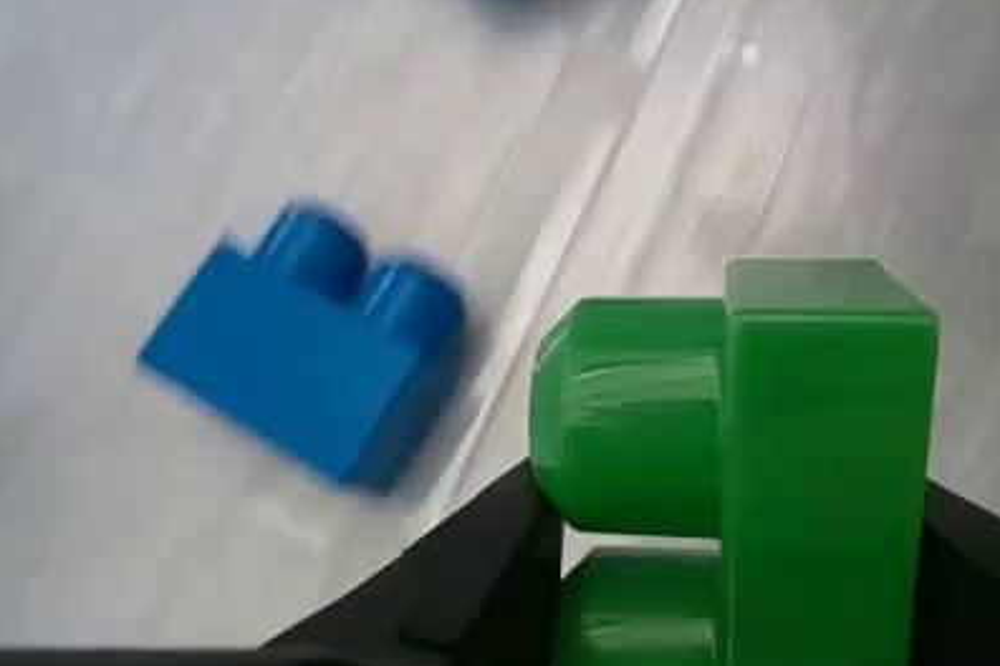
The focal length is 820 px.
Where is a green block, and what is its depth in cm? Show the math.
Pixel: (733, 412)
Edge pixels: (584, 529), (917, 529)
Span in the image = 917 - 584 = 333 px
Real span ≈ 3.5 cm
Depth = focal length * real span / span in the image = 820 * 3.5 / 333 = 8.6 cm
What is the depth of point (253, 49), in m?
0.26
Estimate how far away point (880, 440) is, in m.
0.08
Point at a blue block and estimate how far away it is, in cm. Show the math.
Pixel: (306, 341)
Edge pixels: (204, 266), (438, 411)
Span in the image = sqrt((438 - 204)^2 + (411 - 266)^2) = 275 px
Real span ≈ 6.7 cm
Depth = focal length * real span / span in the image = 820 * 6.7 / 275 = 20.0 cm
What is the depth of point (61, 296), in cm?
23.7
